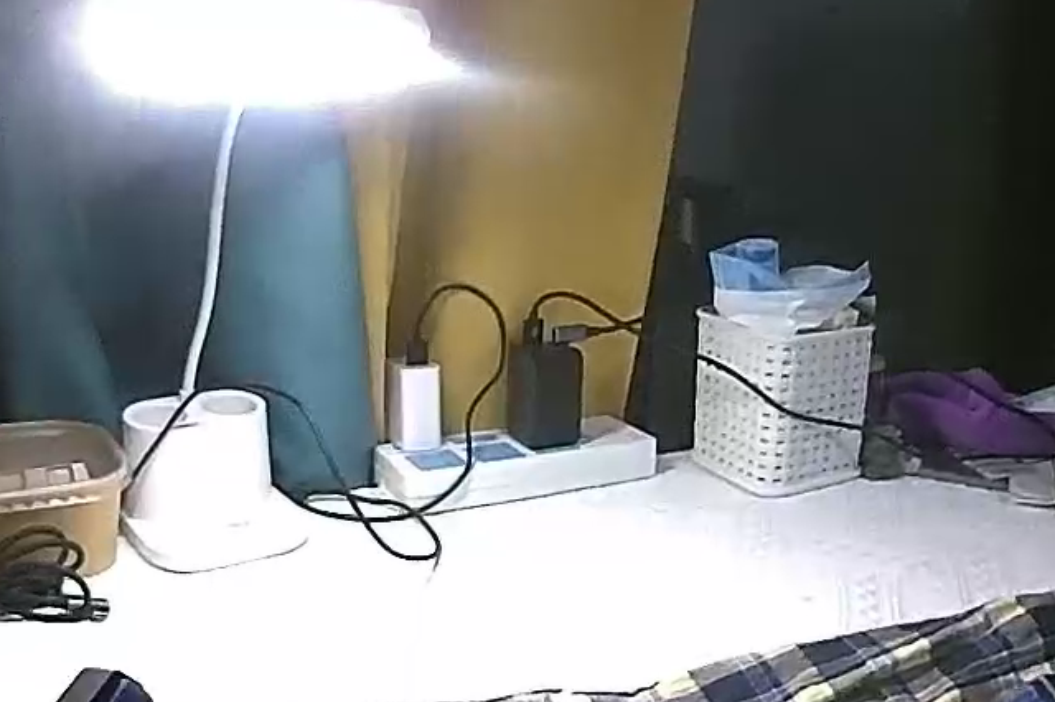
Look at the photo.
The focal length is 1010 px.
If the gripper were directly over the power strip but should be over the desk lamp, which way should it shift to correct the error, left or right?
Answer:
Left
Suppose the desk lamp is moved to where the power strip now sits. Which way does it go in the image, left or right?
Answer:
Right
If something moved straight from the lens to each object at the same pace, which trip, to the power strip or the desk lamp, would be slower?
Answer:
The power strip
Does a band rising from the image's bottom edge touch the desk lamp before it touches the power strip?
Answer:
No
